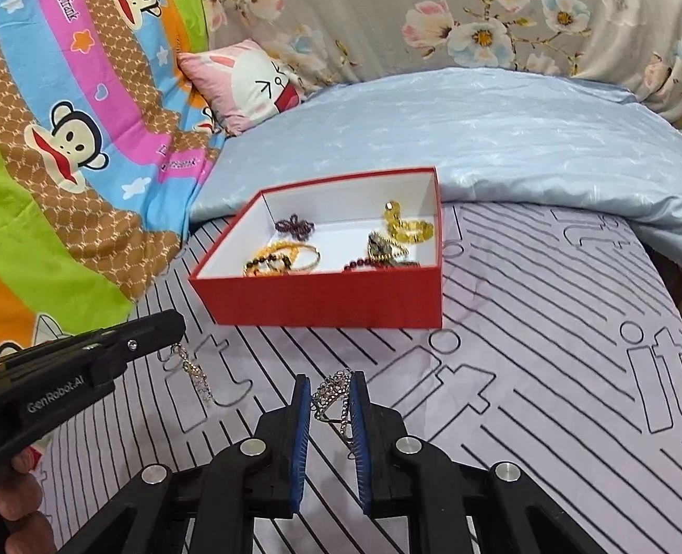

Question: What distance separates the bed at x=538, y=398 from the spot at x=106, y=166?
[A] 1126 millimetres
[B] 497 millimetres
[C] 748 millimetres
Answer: C

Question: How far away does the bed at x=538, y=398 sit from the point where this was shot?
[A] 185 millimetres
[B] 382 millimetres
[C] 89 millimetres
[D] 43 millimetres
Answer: A

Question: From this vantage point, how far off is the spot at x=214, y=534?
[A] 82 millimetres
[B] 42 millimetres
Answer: B

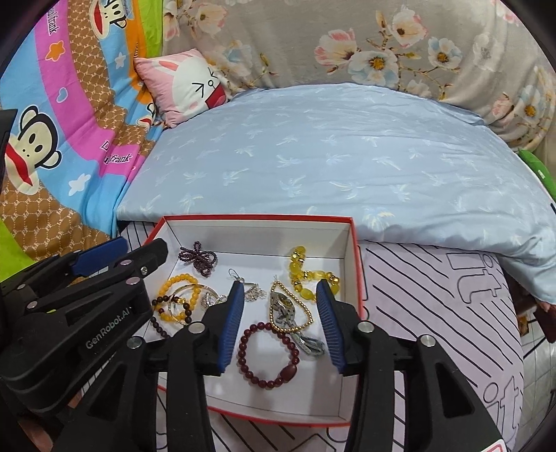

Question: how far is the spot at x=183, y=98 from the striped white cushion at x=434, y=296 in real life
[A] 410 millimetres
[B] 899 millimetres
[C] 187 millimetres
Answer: B

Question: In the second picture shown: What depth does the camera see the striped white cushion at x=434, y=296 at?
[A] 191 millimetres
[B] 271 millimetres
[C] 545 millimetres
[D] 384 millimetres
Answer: A

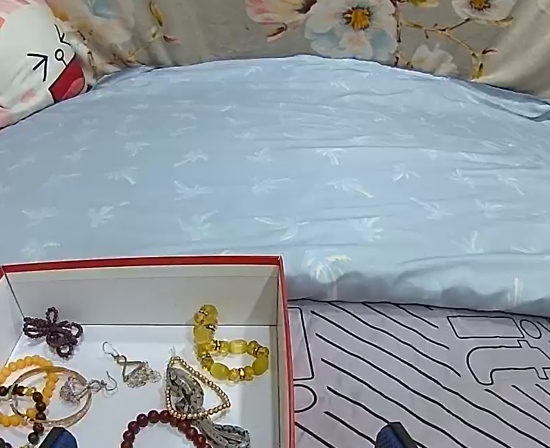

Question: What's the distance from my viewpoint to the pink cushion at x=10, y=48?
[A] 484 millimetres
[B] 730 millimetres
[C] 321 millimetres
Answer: B

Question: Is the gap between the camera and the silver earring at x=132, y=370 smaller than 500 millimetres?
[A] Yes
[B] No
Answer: A

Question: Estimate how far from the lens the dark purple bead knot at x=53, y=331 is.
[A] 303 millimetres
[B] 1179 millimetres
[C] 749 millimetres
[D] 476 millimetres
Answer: A

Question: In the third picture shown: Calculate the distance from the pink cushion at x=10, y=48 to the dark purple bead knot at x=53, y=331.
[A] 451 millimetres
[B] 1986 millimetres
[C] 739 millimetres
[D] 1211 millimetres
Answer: C

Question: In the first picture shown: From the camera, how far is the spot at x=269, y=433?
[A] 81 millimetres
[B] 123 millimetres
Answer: A

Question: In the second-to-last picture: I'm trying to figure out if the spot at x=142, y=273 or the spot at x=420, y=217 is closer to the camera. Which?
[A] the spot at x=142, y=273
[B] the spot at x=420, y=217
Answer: A

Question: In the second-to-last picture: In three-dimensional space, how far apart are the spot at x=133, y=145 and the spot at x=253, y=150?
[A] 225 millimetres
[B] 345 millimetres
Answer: B

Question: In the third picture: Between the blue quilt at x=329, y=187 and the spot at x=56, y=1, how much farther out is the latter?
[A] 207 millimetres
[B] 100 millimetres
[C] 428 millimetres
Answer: C

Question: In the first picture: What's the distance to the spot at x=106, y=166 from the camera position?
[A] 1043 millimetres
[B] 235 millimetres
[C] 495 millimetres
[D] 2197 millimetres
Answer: C

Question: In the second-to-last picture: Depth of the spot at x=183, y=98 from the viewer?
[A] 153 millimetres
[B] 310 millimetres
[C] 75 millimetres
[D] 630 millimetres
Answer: D

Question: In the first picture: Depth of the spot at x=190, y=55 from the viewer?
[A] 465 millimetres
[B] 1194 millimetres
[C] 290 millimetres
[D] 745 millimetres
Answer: D

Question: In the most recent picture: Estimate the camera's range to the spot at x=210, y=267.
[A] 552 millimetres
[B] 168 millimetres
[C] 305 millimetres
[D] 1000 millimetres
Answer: C

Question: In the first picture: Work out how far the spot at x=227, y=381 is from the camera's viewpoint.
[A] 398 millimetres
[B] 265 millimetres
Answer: B

